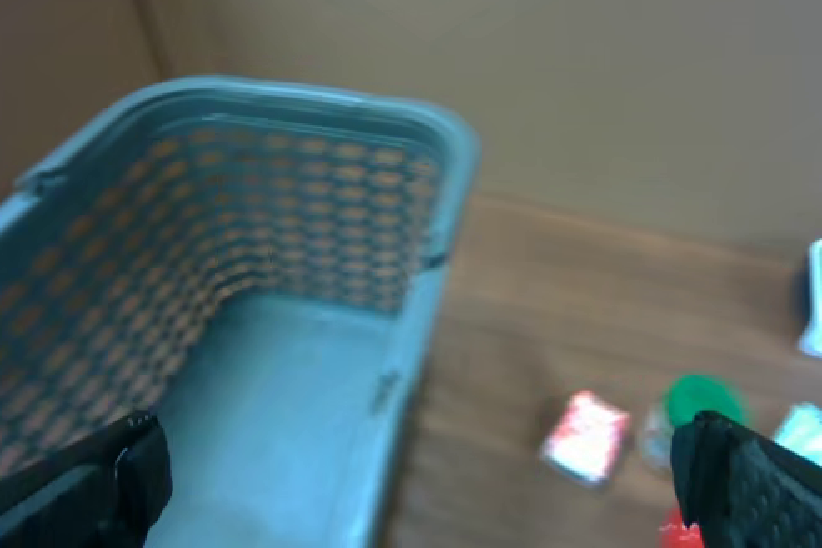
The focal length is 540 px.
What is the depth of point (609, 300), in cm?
66.7
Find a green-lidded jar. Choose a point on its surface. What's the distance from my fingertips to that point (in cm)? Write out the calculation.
Where the fingertips would meet: pixel (423, 440), depth ≈ 9.5 cm
Green-lidded jar: pixel (697, 395), depth ≈ 47.9 cm
Ahead = object depth − fingertip depth = 47.9 − 9.5 = 38.4 cm
Right of the fingertips ≈ 24.0 cm
Down from the fingertips ≈ 9.7 cm
Total distance = √(ahead² + right² + down²) = √(38.4² + 24.0² + 9.7²) = 46.3 cm
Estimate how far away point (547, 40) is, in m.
0.63
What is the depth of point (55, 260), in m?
0.40
